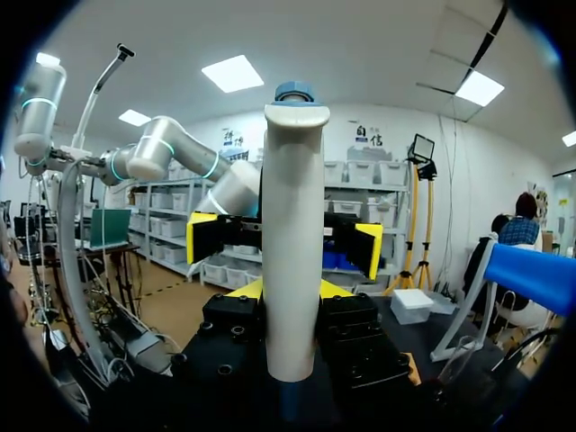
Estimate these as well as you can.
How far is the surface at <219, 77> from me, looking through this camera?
176.6 centimetres
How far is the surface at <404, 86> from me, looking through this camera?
163.5 centimetres
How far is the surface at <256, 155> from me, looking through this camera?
262.9 centimetres
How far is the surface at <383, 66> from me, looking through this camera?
140.1 centimetres
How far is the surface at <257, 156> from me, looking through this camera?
211.3 centimetres
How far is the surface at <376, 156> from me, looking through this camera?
218.2 centimetres
